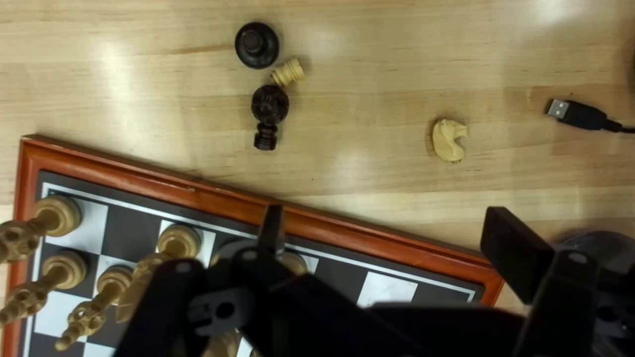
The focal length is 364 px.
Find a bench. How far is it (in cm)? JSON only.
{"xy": [376, 59], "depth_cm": 26.0}
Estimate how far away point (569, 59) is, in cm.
26.3
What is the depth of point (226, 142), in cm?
27.2
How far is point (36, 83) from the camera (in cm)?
25.9
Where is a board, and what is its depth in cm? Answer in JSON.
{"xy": [99, 171], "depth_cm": 26.0}
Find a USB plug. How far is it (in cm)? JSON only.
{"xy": [578, 114], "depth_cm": 26.5}
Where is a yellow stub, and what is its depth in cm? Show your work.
Pixel: (288, 72)
Edges: (272, 82), (301, 65)
Apparent size = sqrt((301 - 272)^2 + (82 - 65)^2) = 34 px
Actual size ≈ 2.2 cm
Distance = focal length * actual size / apparent size = 364 * 2.2 / 34 = 23.6 cm
